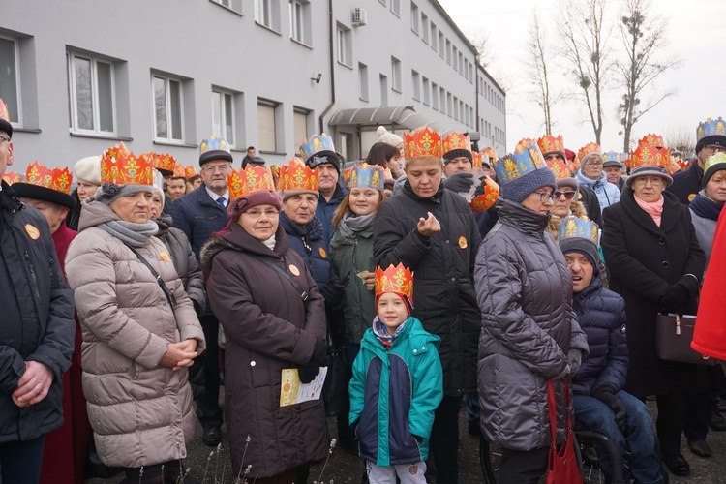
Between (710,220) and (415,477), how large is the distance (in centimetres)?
308

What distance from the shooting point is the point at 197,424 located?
561 cm

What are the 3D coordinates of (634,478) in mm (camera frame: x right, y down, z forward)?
(1579, 1376, 3631)

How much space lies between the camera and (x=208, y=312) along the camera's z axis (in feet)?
16.4

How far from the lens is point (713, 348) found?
8.63 ft

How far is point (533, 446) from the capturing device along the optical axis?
3.24m

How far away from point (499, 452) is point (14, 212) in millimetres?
3647

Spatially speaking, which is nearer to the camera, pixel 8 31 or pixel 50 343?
pixel 50 343

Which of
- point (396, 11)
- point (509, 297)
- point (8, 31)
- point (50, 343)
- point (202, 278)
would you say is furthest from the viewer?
point (396, 11)

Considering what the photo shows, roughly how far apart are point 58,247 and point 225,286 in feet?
3.84

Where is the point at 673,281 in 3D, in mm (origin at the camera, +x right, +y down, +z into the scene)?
(2212, 280, 4453)

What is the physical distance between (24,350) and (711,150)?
574cm

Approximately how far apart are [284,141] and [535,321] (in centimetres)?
1336

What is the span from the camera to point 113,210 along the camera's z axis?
3.56 m

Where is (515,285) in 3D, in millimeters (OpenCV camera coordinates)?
(803, 227, 3289)

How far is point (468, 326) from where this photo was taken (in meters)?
3.93

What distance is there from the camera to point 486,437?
3.43m

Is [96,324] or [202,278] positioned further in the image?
[202,278]

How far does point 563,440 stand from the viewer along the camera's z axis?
3.34 m

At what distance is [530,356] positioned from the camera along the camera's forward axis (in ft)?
10.6

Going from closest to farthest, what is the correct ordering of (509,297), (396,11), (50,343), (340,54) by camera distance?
(50,343) → (509,297) → (340,54) → (396,11)

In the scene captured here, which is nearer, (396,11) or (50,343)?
(50,343)

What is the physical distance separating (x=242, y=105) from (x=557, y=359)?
12049 mm
